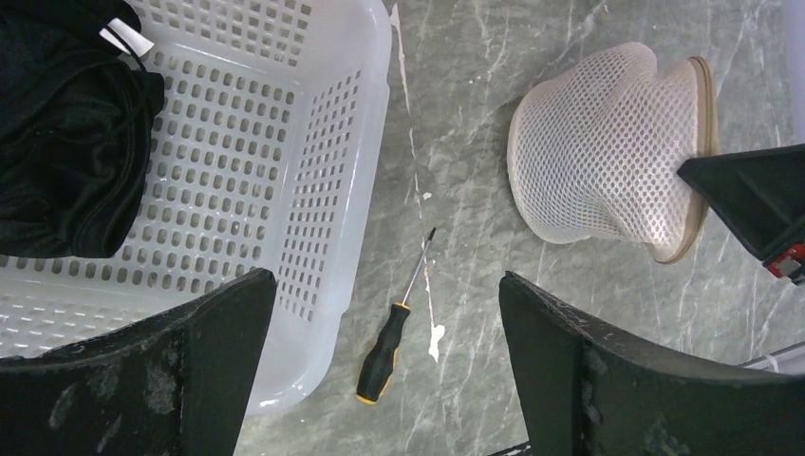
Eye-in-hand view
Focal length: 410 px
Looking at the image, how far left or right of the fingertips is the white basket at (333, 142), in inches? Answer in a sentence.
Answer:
The side offset from the fingertips to the white basket at (333, 142) works out to 1.6 inches left.
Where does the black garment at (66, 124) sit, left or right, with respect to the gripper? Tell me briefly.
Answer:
The black garment at (66, 124) lies to the gripper's left.
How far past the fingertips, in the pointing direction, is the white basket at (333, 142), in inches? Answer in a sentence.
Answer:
Projected onto the approach axis, the distance from the fingertips to the white basket at (333, 142) comes to 5.4 inches.
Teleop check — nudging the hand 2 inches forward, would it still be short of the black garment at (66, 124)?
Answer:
yes
